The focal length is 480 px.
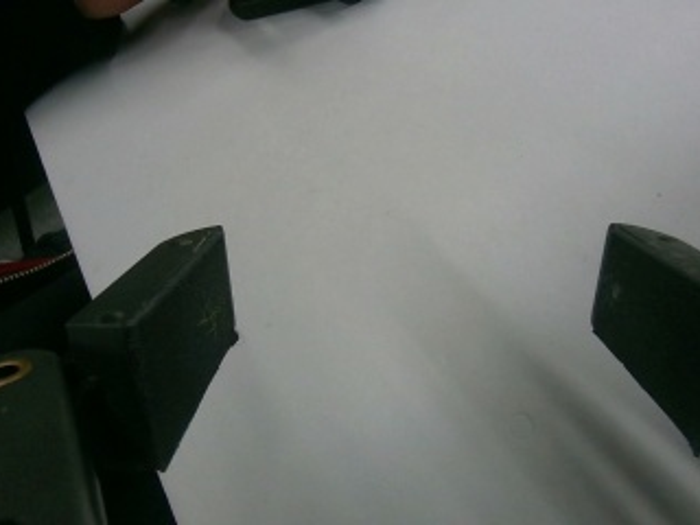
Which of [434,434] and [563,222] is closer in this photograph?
[434,434]

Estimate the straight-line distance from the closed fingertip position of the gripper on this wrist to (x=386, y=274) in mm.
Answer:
59

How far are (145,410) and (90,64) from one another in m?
0.34

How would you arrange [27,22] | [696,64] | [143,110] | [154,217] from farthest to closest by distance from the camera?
[27,22], [143,110], [154,217], [696,64]

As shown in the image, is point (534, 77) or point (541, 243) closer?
point (541, 243)

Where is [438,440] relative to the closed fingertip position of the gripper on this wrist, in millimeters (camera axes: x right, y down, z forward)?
(10, 45, 24)

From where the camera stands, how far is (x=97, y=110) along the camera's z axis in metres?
0.30

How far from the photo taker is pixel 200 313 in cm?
8.7

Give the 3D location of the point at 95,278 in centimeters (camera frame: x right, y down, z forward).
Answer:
(-11.4, 0.7, 22.0)

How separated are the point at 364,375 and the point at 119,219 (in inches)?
6.04

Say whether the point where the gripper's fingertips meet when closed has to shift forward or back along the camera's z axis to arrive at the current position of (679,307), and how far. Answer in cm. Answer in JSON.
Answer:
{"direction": "back", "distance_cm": 3.7}

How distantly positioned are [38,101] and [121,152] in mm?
116

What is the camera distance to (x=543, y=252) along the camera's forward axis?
154mm

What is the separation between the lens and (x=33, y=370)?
6.8 cm

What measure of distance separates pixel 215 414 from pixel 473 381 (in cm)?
8.8

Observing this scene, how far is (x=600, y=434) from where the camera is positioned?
122 millimetres

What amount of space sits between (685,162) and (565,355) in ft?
0.27

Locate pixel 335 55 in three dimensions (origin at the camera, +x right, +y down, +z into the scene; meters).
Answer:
(-0.007, -0.108, 0.248)

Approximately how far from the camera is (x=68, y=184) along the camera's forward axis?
0.27m

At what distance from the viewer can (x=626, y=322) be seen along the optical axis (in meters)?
0.09

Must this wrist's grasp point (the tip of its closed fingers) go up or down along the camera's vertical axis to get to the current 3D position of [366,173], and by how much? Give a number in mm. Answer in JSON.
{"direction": "up", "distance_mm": 43}

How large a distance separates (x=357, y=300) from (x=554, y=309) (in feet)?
0.21

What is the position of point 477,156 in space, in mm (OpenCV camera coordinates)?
(50, -42, 184)

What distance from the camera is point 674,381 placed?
0.08 metres

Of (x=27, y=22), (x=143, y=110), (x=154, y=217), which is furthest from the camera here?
(x=27, y=22)

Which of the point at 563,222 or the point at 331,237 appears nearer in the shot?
the point at 563,222

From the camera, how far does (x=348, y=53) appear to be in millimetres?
245
